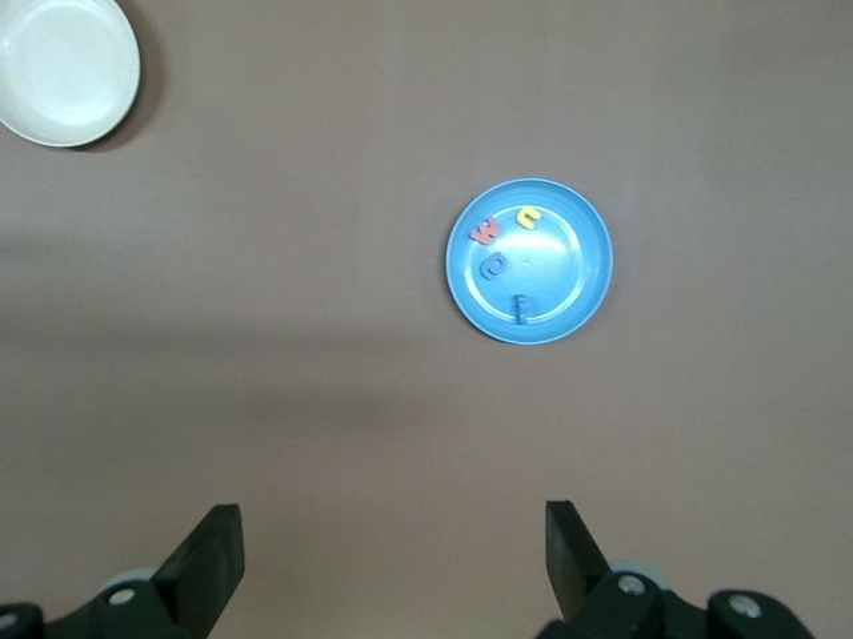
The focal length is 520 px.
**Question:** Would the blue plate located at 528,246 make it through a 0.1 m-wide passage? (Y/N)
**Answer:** N

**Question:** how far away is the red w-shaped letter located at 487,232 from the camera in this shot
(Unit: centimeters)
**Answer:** 62.6 cm

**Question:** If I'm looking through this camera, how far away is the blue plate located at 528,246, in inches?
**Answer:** 24.8 in

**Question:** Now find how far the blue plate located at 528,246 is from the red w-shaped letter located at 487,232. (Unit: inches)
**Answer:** 2.1 in

